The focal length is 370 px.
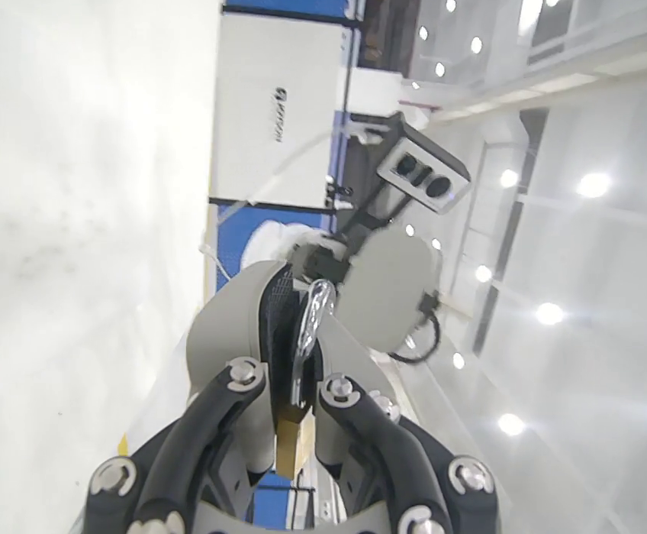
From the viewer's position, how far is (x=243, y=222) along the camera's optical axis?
9.743 feet

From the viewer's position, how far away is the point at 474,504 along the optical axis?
0.226 ft

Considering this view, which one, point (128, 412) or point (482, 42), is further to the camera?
point (482, 42)

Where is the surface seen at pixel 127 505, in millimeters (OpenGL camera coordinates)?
(-38, -46, -63)

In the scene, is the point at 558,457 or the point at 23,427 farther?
the point at 558,457

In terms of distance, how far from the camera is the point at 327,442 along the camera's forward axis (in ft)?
0.29

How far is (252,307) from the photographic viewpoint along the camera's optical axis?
108mm

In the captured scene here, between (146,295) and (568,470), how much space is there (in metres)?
5.26

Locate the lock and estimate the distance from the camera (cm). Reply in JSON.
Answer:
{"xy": [294, 445], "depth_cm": 11.1}

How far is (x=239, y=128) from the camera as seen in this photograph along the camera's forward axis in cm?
284.1

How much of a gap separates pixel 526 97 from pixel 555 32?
2.638 feet

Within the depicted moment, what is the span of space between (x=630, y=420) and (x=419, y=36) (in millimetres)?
5597

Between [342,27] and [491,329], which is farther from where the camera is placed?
[491,329]

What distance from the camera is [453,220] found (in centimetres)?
590.7

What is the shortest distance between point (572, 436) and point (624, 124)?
11.364 feet

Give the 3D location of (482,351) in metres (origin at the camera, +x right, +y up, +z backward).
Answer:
(2.311, -1.230, -5.333)

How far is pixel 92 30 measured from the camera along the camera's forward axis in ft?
0.77

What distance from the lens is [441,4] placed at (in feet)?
17.81
